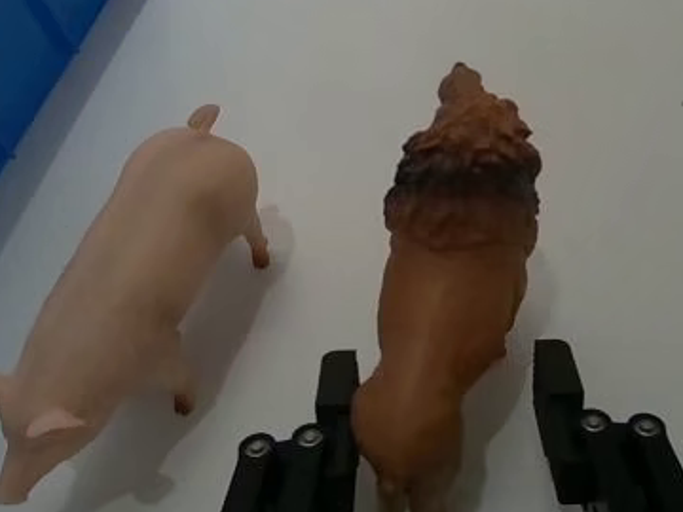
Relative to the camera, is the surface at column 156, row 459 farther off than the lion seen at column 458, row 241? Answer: Yes.
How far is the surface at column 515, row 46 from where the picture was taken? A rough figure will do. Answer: About 25 centimetres.
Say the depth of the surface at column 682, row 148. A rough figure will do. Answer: About 22 centimetres.
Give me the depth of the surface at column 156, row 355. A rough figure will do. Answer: About 18 centimetres.
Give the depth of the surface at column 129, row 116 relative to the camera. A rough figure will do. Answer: About 26 centimetres.
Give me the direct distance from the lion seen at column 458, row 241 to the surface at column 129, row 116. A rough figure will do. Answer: About 15 centimetres.
